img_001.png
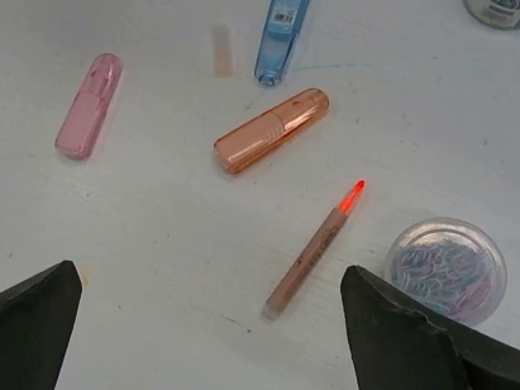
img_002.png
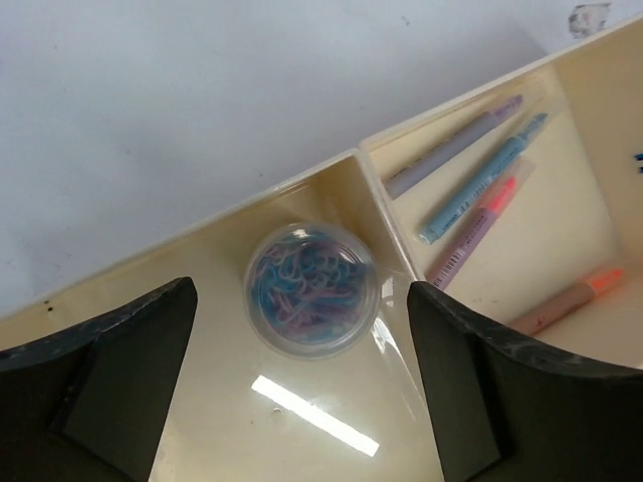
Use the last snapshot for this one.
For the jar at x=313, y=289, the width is 5.7cm.
